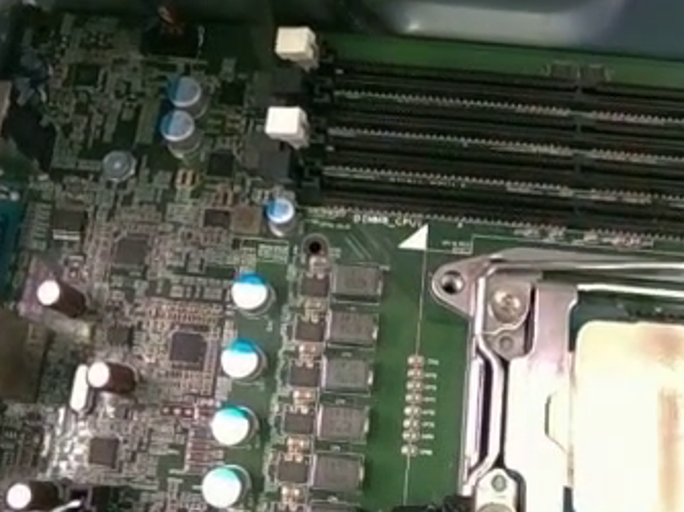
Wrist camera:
Input: What's the distance to the spot at (224, 340) from the camera position, in inches?
Output: 7.3 inches
Input: Between the spot at (338, 496) and the spot at (250, 70), what's the distance, in inches?
Output: 4.1 inches
Input: I'd like the distance from the camera to the spot at (136, 367). In inches, please.
Output: 7.3 inches
